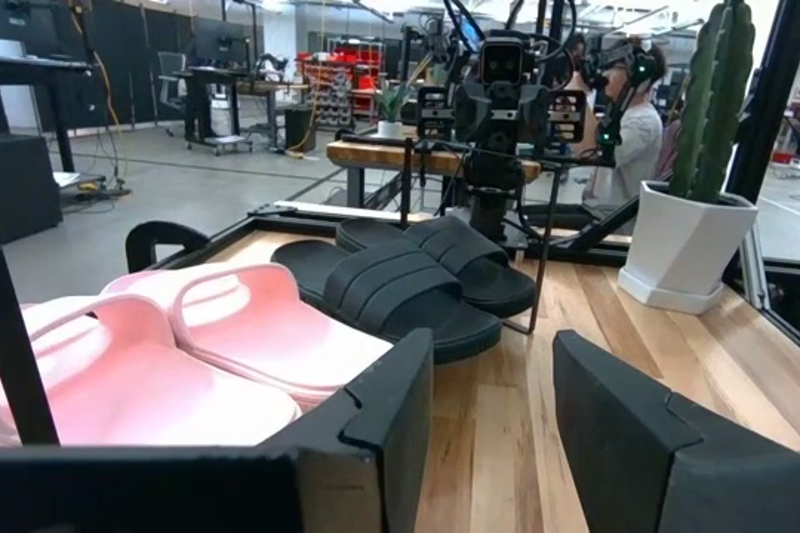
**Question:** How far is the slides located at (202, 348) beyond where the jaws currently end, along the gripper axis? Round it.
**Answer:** Estimated 0.16 meters.

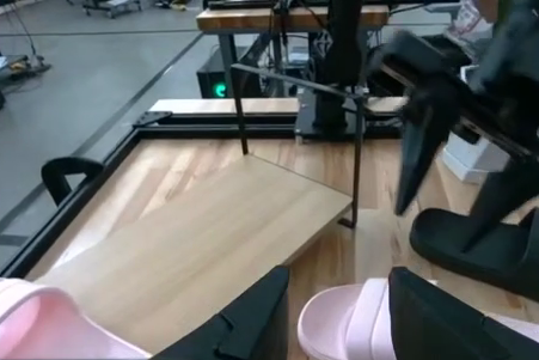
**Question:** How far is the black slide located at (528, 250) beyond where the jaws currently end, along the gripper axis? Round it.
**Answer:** Estimated 0.27 meters.

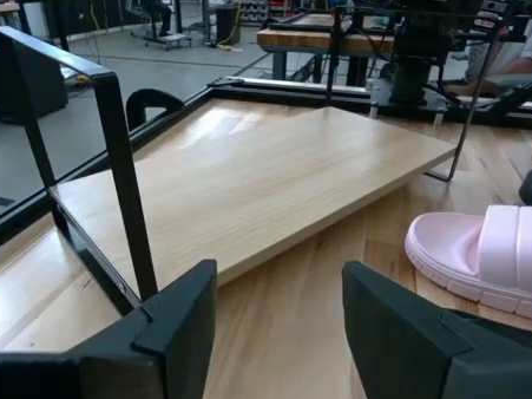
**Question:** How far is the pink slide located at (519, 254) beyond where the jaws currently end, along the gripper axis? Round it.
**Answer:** Estimated 0.15 meters.

